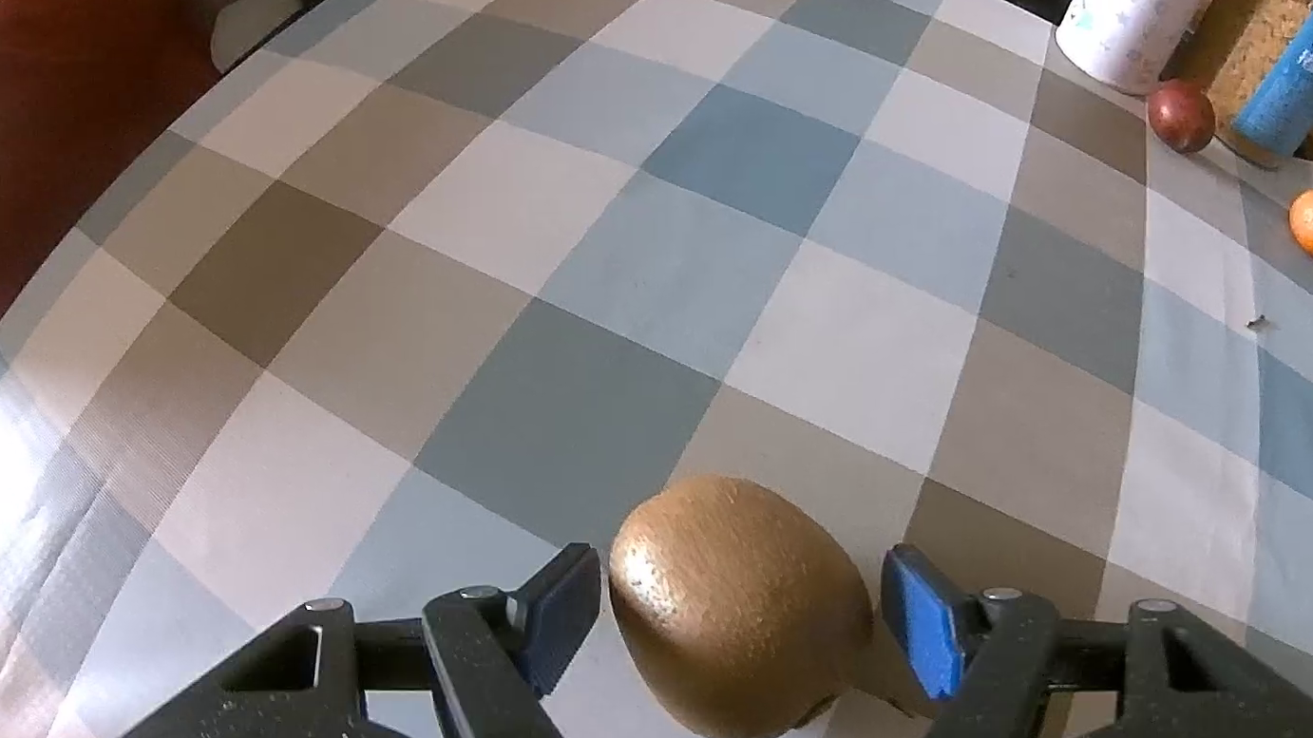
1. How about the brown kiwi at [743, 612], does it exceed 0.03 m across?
Yes
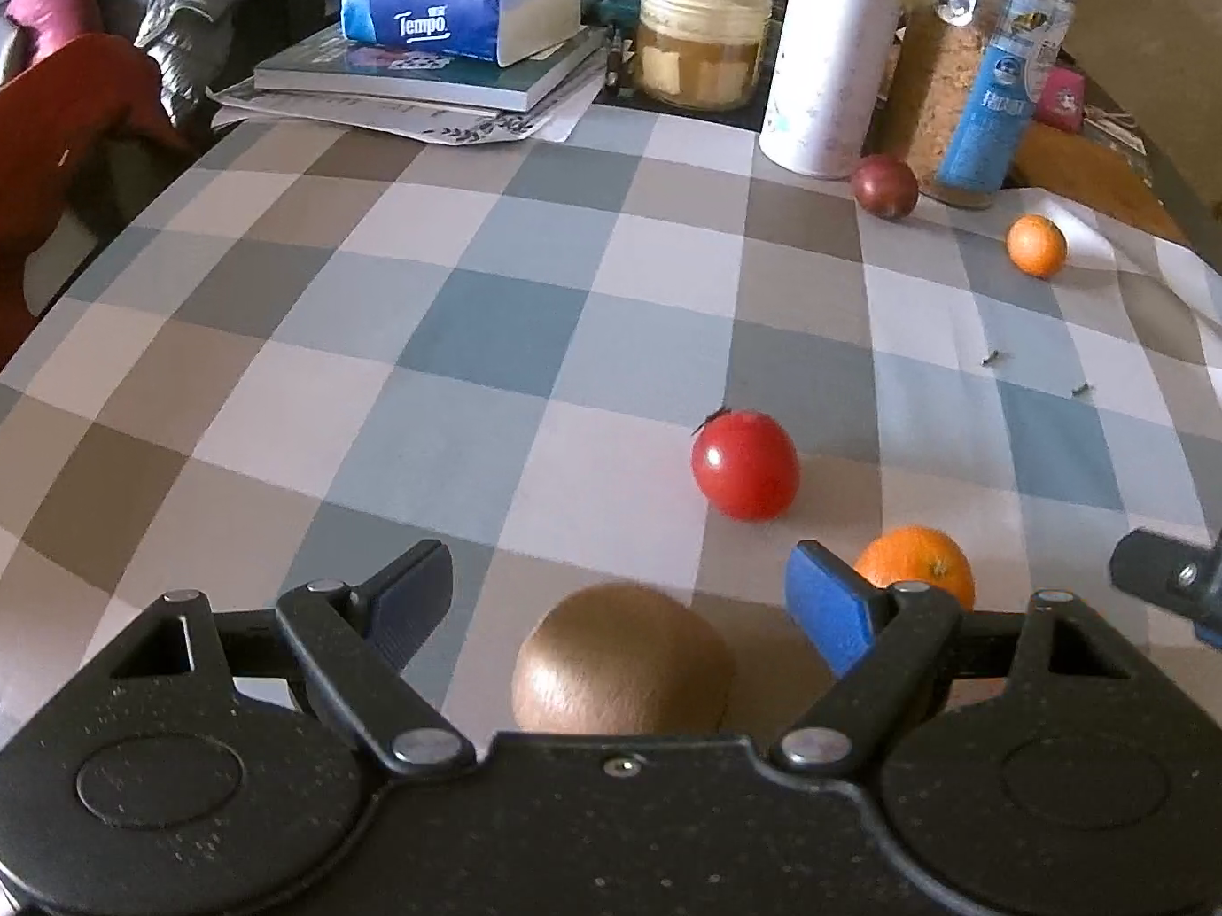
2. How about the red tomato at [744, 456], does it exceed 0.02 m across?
Yes
